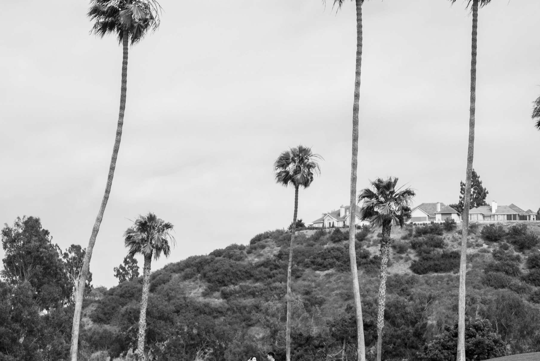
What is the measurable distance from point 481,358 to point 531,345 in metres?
16.2

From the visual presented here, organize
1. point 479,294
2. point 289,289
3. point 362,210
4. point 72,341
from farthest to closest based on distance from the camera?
1. point 479,294
2. point 289,289
3. point 362,210
4. point 72,341

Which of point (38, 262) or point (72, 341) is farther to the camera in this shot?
point (38, 262)

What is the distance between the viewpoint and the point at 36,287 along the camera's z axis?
3016 inches

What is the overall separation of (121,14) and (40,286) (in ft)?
157

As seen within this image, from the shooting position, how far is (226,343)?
6664 centimetres

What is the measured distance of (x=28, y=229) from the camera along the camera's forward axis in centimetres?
7702

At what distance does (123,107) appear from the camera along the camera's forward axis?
39828mm

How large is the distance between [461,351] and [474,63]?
16.0 metres

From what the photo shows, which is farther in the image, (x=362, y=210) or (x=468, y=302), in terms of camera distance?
(x=468, y=302)

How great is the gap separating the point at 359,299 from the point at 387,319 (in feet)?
76.7

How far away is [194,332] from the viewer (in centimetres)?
6581

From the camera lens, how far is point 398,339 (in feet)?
178

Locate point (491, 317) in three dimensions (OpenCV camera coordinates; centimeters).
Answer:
(1882, 1165, 5807)

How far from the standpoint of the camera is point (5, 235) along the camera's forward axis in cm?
7611

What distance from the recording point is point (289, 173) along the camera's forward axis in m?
59.5

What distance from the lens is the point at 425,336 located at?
54.8 m

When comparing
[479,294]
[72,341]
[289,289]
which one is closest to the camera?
[72,341]

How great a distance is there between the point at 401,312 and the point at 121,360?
37602 millimetres

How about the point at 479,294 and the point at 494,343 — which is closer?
the point at 494,343

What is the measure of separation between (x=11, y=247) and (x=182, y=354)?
1013 inches

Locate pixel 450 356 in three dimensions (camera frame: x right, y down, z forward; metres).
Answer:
(11.18, 10.87, 42.13)

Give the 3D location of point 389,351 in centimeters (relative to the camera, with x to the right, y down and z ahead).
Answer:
(956, 1375, 5440)
